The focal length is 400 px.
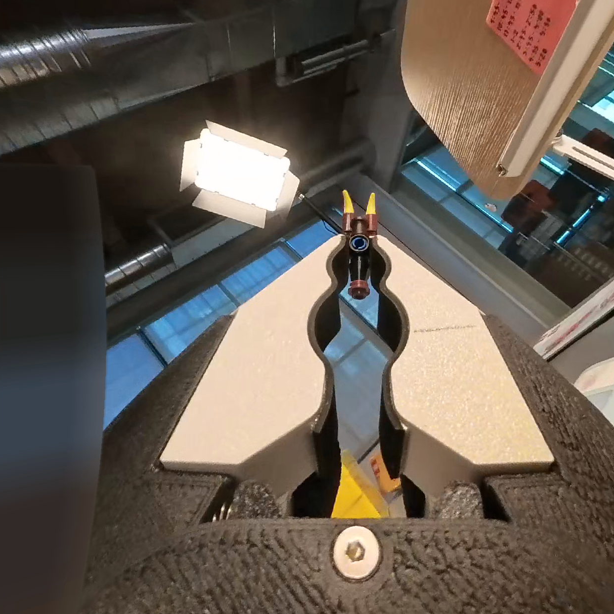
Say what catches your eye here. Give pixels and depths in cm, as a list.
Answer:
- studio light (240,177): 128.1 cm

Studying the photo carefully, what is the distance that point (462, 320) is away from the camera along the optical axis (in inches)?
3.57

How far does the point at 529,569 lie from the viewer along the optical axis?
48mm

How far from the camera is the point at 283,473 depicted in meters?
0.073

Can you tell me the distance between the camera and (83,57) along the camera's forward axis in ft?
5.938

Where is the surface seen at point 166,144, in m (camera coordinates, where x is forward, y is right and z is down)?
(2.896, -0.959, -1.163)

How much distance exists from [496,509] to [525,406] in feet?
0.065

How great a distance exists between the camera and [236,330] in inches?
3.76

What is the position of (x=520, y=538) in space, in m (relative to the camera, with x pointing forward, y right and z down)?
(0.051, 0.028, 0.029)

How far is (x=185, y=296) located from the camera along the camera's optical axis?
3.731 meters

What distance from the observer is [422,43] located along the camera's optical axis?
0.407 m

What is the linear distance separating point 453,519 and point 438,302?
5.3cm

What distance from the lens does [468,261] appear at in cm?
349.2

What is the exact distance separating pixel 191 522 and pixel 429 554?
0.033m
